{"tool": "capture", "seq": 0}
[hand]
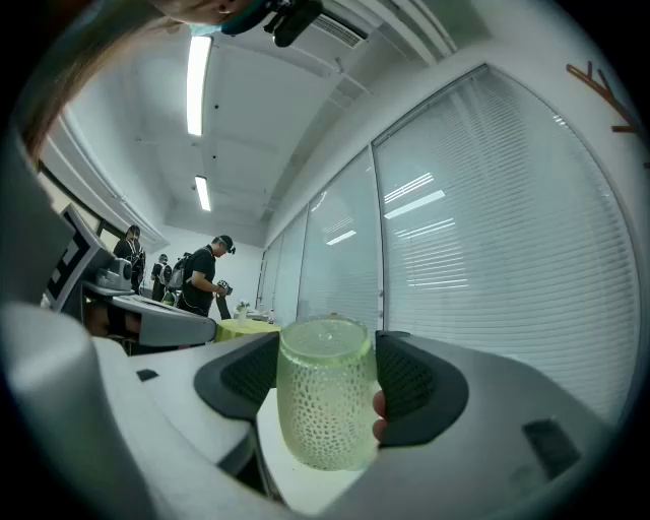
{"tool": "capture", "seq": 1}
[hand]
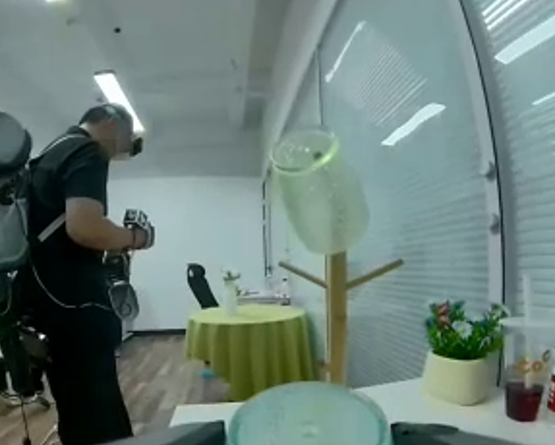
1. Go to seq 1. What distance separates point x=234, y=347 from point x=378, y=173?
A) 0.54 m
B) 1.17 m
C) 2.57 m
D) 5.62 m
B)
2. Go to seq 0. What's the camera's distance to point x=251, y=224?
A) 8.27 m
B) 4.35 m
B)
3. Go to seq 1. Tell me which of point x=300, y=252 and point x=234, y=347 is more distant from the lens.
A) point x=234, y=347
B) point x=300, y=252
B)
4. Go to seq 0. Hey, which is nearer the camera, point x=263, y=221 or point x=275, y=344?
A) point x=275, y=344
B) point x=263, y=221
A)
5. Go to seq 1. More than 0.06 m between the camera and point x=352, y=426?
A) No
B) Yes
B)
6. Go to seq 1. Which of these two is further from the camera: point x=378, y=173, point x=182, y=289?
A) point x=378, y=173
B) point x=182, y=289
B)
